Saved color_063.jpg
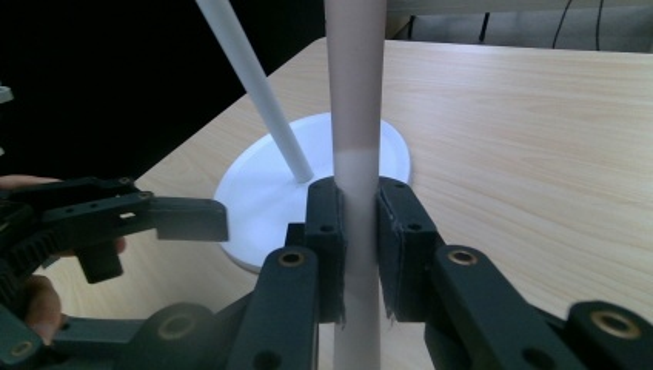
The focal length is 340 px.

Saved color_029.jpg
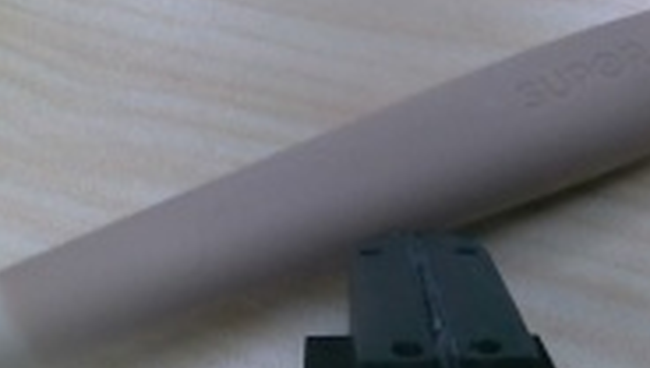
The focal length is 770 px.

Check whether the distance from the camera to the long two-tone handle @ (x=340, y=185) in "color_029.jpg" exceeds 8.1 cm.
Yep.
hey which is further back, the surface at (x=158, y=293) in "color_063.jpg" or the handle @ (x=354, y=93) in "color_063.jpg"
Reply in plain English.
My answer is the surface at (x=158, y=293) in "color_063.jpg".
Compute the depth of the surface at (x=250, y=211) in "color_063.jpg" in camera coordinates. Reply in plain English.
Roughly 33 cm from the viewpoint.
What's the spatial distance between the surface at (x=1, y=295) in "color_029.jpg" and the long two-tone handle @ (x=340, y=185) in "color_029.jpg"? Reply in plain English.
Just about 5 cm.
